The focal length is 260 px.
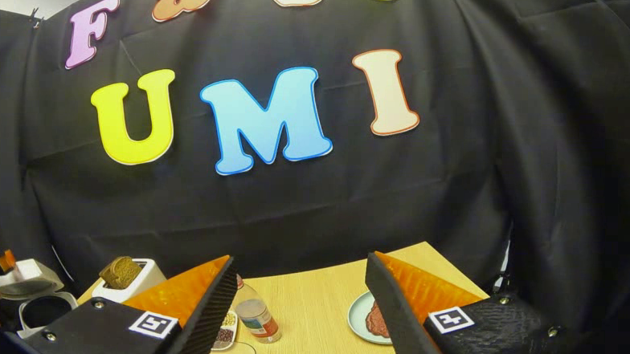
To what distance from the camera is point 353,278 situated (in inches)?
24.94

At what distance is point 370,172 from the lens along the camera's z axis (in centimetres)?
77.7

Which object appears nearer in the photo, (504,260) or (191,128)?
(191,128)

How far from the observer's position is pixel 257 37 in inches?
26.58

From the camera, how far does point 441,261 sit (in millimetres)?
613

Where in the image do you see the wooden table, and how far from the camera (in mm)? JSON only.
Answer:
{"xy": [313, 307], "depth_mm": 548}

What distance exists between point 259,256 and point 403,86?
0.770 m

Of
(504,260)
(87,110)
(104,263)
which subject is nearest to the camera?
(87,110)

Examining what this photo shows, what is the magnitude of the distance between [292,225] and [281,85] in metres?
0.475

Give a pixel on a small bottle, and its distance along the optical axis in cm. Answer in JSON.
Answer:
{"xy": [257, 318], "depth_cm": 40.3}

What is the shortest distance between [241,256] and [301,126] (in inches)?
19.57

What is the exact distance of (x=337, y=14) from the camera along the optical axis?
2.309ft

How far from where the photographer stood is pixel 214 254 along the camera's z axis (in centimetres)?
75.6

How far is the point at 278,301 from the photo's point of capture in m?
0.582

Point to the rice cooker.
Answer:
(32,295)

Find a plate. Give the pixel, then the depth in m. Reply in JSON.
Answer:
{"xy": [357, 320], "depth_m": 0.464}

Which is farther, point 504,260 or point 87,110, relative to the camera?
point 504,260

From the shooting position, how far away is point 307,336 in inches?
17.70

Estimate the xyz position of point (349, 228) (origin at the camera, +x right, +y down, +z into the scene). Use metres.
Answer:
(0.110, 0.184, 0.797)

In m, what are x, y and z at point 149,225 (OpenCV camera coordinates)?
(-0.527, 0.196, 0.702)

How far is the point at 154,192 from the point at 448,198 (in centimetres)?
94.8

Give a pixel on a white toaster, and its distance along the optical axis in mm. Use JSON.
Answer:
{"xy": [148, 276], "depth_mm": 486}
